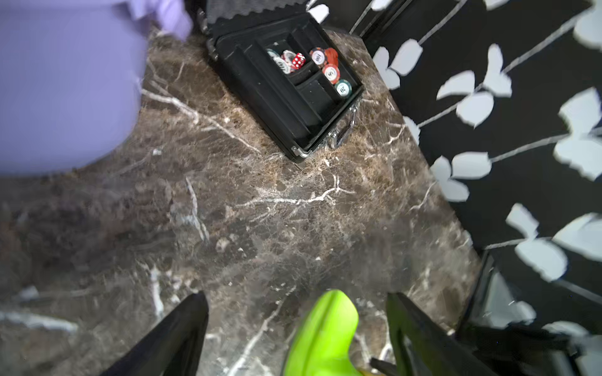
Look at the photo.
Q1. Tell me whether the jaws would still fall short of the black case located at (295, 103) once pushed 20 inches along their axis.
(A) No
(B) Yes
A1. (A) No

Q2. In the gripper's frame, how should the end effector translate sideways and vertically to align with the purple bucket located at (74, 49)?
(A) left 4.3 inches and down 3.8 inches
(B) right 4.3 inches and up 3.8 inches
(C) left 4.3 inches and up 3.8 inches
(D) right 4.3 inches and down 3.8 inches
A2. (C) left 4.3 inches and up 3.8 inches

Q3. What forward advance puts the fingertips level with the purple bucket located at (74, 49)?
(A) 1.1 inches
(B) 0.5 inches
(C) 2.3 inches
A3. (C) 2.3 inches

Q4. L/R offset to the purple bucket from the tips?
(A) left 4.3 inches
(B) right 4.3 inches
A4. (A) left 4.3 inches

